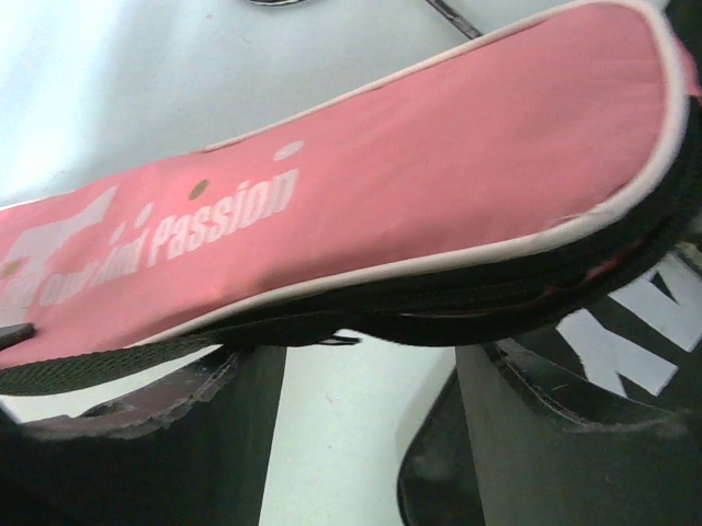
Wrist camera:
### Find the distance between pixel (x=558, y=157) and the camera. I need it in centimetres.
8.4 cm

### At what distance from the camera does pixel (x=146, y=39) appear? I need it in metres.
0.445 m

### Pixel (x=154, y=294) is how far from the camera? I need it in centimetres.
13.7 cm

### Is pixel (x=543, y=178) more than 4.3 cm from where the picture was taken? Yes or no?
Yes

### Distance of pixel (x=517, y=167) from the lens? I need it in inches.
3.4 in

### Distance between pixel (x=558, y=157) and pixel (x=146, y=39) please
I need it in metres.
0.467 m

